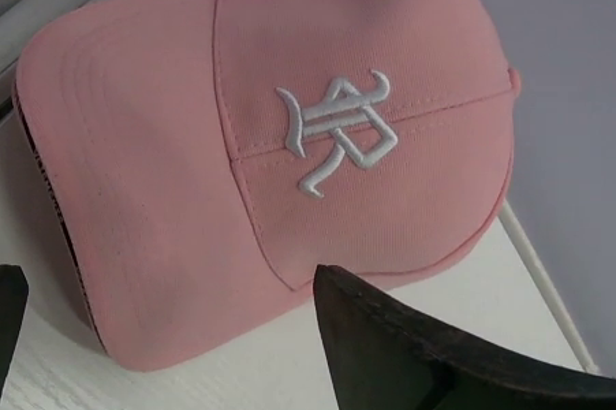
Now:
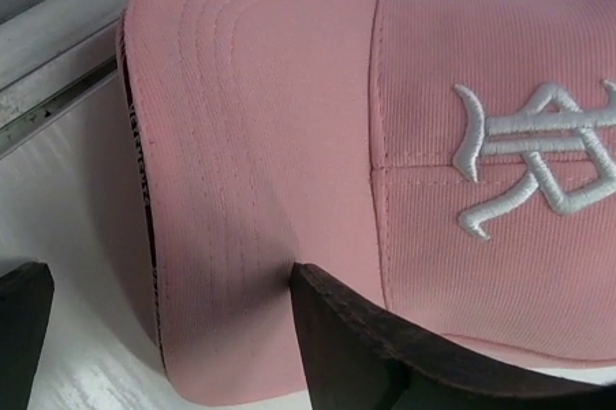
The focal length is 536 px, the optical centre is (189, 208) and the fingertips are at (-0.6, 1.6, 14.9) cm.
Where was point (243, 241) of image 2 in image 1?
[143, 234]
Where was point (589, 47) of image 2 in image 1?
[359, 45]
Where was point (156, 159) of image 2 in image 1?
[61, 187]
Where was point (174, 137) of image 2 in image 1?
[71, 168]
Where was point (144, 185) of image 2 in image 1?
[56, 207]
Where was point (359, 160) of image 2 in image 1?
[220, 156]
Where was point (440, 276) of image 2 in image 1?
[298, 230]
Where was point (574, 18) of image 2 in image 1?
[348, 25]
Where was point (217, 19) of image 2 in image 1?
[89, 70]
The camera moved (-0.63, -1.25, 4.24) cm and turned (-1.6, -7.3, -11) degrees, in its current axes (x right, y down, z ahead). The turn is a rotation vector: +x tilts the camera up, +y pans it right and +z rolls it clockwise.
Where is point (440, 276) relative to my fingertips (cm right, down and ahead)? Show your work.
In image 1: (298, 230)
Lens distortion: small
Corrected for the turn = (298, 230) rotated by (1.6, 7.3, 11) degrees = (366, 243)
Shift in x = 366 - 440 = -74 px
Pixels from centre = 366 - 189 = 177 px
Depth = (focal length * move right - pixels from centre * move ahead) / shift = (536 * (-0.63) - 177 * 4.24) / (-74) = (-337.68 - 750.48) / (-74) = -1088.16 / (-74) = 14.7 cm
Right of the camera = (x - centre x) * depth / focal length = (440 - 189) * 14.7 / 536 = 6.9 cm
Down from the camera = (y - centre y) * depth / focal length = (276 - 208) * 14.7 / 536 = 1.9 cm
From the fingertips = (right, down, depth) - fingertips = (6.9, 1.9, 14.7) - (-0.6, 1.6, 14.9) = (7.5, 0.3, -0.2) cm
Between the fingers? no
